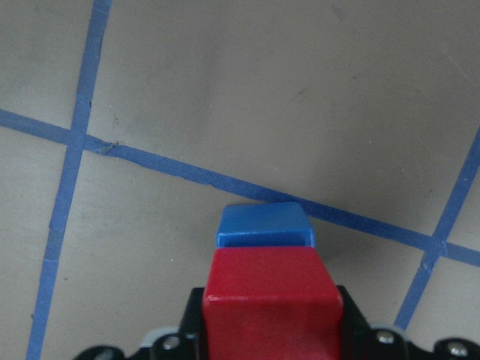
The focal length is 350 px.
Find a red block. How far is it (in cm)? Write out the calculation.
Position in the image: (274, 305)
Opposite edges: (203, 303), (342, 303)
Apparent size = 342 - 203 = 139 px
Physical size ≈ 5.1 cm
Distance = focal length · physical size / apparent size = 350 · 5.1 / 139 = 12.8 cm
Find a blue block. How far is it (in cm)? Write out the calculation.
Position in the image: (275, 224)
Opposite edges: (219, 225), (310, 224)
Apparent size = √((310 - 219)² + (225 - 224)²) = 91 px
Physical size ≈ 4.8 cm
Distance = focal length · physical size / apparent size = 350 · 4.8 / 91 = 18.5 cm
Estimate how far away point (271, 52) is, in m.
0.20
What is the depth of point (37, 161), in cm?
21.8
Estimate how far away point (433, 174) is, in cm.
21.6
